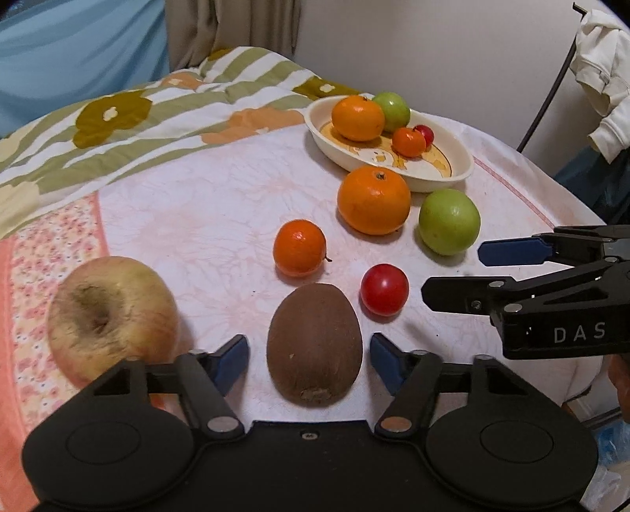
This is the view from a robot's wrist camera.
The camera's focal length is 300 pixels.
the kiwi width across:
0.046 m
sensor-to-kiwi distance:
0.129 m
